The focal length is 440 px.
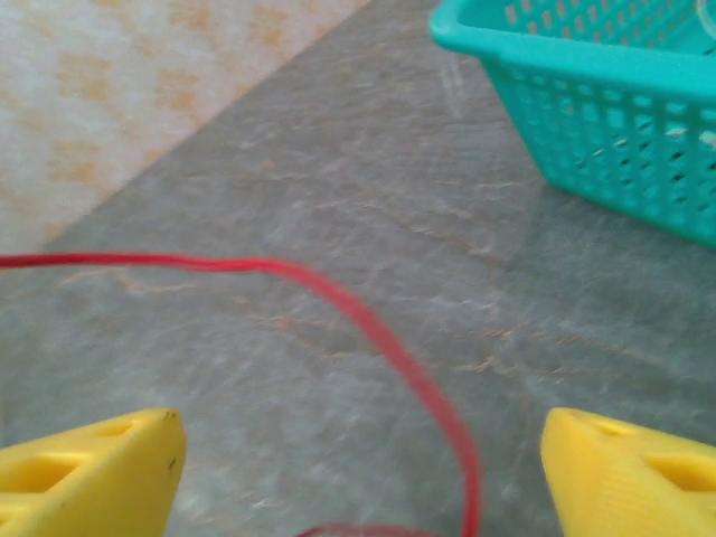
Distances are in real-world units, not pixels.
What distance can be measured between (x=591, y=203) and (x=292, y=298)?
17.7 cm

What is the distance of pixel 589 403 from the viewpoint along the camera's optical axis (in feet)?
0.560

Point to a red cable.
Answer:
(337, 293)

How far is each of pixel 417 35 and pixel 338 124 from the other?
147 millimetres

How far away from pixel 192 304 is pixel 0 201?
0.308 meters

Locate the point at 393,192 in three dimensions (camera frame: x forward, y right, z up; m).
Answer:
(0.297, 0.021, 0.049)

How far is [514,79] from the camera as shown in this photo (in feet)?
0.610

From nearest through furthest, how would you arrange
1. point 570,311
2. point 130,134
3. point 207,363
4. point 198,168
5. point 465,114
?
point 570,311
point 207,363
point 465,114
point 198,168
point 130,134

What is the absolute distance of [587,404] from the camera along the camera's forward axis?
0.560 feet

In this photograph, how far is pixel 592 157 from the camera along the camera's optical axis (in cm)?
19.0

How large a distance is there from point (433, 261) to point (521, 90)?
0.098m

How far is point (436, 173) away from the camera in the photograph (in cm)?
29.4

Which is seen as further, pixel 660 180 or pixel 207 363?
pixel 207 363

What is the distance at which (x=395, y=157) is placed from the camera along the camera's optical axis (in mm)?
323

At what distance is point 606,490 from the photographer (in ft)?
0.233

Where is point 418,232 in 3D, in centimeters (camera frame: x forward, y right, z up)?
(26.5, 3.4, 2.0)

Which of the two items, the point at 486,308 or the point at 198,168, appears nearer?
the point at 486,308

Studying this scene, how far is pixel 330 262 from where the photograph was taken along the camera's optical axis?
0.907 ft
